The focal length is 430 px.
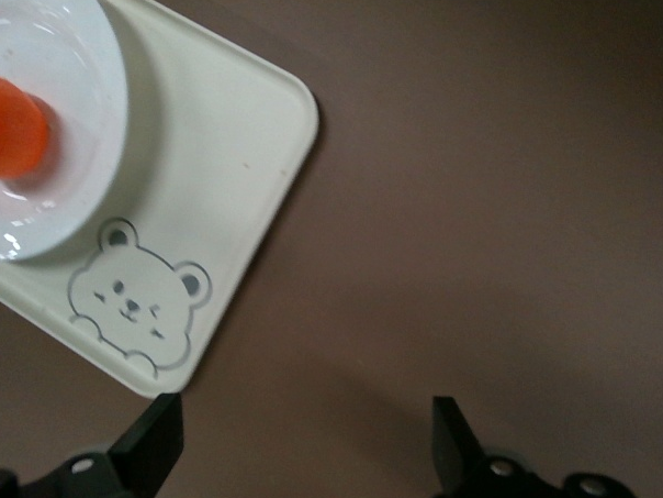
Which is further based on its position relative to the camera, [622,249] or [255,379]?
[255,379]

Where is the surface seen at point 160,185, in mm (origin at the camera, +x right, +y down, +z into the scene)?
(-128, -48, 321)

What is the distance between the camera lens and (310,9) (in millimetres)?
292

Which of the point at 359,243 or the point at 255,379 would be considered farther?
the point at 255,379

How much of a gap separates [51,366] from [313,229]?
25.4 centimetres

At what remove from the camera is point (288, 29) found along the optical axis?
0.969ft

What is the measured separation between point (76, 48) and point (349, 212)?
0.805 feet

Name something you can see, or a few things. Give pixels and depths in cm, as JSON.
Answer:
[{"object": "tray", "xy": [221, 184], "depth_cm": 31.0}, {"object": "plate", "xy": [82, 107], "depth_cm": 32.6}]

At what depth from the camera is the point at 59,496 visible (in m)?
0.10

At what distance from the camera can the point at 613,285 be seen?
0.27 metres

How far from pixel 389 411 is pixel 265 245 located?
0.488 feet

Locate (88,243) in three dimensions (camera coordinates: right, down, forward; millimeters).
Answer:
(-192, -4, 337)

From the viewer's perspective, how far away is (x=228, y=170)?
30.9 cm

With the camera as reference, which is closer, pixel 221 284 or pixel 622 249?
pixel 622 249

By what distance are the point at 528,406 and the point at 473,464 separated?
20.4cm

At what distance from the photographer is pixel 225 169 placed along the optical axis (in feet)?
1.01

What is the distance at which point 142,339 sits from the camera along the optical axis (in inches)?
13.08

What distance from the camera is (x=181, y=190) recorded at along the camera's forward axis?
1.041 ft
